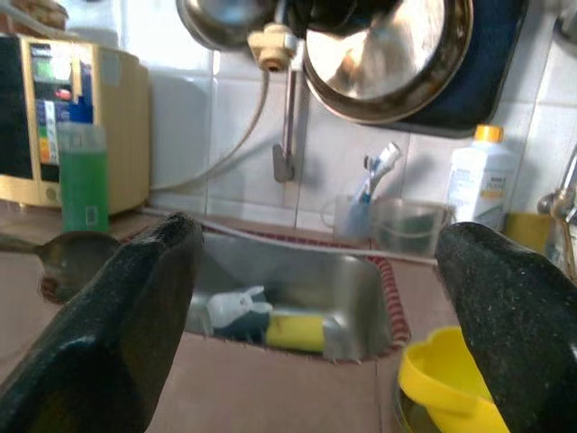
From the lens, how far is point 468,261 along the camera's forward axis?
3.38 inches

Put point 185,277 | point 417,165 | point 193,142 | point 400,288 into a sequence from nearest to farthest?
point 185,277, point 400,288, point 417,165, point 193,142

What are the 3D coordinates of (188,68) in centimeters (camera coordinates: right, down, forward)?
(-19.1, -27.2, 69.7)

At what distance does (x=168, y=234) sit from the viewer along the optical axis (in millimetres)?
80

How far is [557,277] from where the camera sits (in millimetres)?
67

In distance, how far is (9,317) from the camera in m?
0.334

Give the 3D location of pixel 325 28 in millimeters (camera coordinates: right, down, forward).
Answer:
(58, -287, 574)

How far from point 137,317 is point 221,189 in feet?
2.242

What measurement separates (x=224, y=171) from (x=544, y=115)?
0.574 metres

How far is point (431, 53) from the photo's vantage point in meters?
0.523

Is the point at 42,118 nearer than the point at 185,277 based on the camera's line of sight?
No

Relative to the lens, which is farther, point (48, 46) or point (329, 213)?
point (329, 213)

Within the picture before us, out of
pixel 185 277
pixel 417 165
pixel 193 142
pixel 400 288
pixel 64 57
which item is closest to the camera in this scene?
pixel 185 277

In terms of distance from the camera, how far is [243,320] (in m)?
0.575

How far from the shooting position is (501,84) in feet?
1.871

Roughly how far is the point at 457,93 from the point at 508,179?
155mm

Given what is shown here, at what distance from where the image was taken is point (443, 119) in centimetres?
59.3

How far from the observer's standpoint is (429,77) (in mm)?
548

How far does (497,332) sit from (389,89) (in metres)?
0.537

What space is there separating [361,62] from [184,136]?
0.366m

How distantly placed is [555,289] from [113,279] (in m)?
0.079

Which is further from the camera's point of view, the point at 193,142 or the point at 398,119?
the point at 193,142

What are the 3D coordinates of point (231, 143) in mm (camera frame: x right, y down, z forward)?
(-112, -129, 710)
